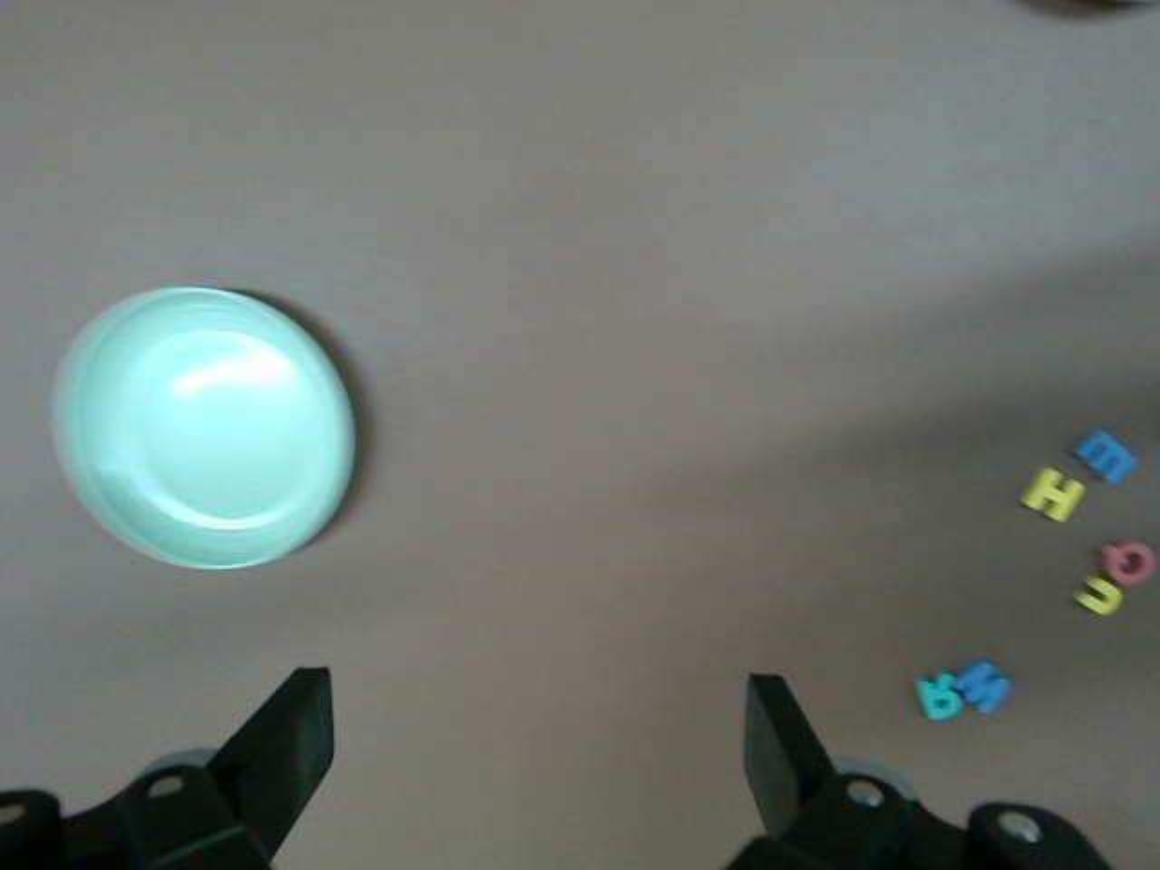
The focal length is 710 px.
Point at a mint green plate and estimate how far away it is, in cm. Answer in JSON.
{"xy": [203, 426], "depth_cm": 50.7}
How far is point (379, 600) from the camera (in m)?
0.533
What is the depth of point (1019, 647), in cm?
54.1
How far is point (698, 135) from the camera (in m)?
0.475
